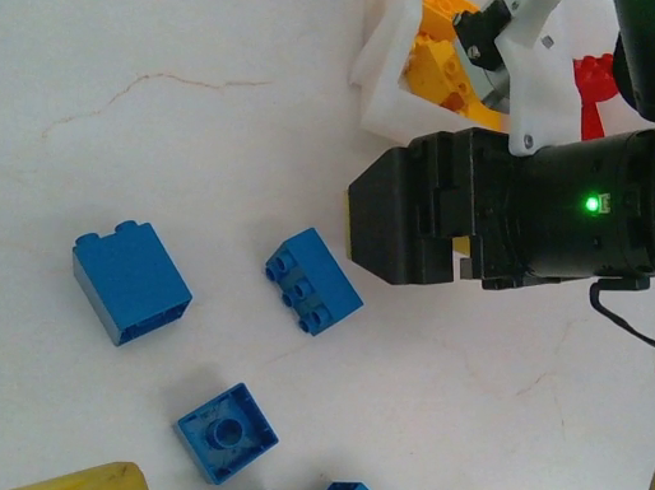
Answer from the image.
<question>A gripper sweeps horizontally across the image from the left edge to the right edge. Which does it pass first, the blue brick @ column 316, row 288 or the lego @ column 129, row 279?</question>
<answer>the lego</answer>
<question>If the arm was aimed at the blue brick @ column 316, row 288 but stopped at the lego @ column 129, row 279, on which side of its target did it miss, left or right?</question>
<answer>left</answer>
